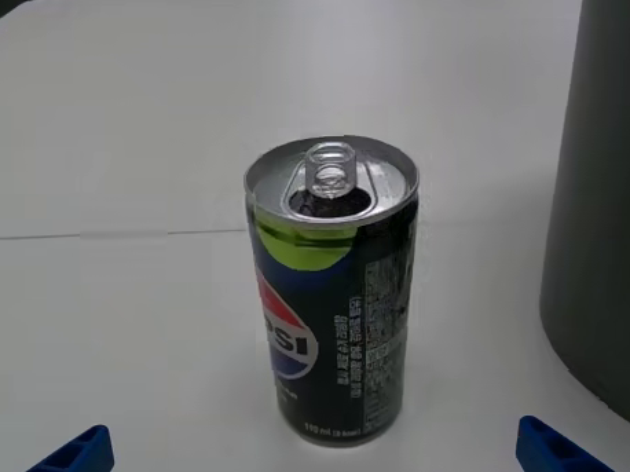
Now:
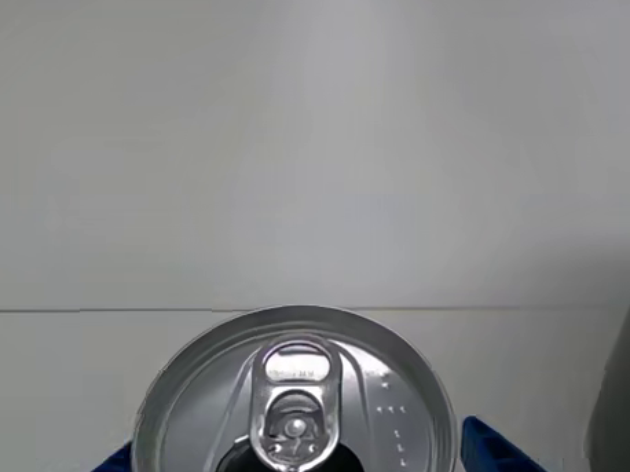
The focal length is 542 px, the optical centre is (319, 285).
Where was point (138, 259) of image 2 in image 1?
[189, 202]
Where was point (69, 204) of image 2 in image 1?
[130, 168]
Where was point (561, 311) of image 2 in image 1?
[519, 223]
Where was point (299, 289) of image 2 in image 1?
hidden
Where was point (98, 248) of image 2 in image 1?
[157, 196]
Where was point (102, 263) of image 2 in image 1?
[162, 205]
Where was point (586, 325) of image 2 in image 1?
[537, 231]
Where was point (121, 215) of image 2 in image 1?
[173, 174]
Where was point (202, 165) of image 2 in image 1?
[234, 139]
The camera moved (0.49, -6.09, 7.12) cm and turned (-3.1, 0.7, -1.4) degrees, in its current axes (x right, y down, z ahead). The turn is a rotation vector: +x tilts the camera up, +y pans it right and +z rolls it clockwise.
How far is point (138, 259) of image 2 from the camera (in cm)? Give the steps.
In image 1: (189, 202)
Lens distortion: small
Corrected for the turn = (189, 202) rotated by (3.1, -0.7, 1.4) degrees = (183, 168)
Shift in y = 168 − 259 = -91 px
Pixels from centre = 168 − 285 = -117 px
Depth = (focal length × move down − pixels from centre × move ahead) ÷ shift = (542 × (-6.09) − (-117) × 7.12) ÷ (-91) = (-3300.78 − (-833.04)) ÷ (-91) = -2467.74 ÷ (-91) = 27.1 cm
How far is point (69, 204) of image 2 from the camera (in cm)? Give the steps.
In image 1: (130, 168)
Lens distortion: small
Corrected for the turn = (130, 168) rotated by (3.1, -0.7, 1.4) degrees = (123, 132)
Shift in y = 132 − 204 = -72 px
Pixels from centre = 132 − 285 = -153 px
Depth = (focal length × move down − pixels from centre × move ahead) ÷ shift = (542 × (-6.09) − (-153) × 7.12) ÷ (-72) = (-3300.78 − (-1089.36)) ÷ (-72) = -2211.42 ÷ (-72) = 30.7 cm
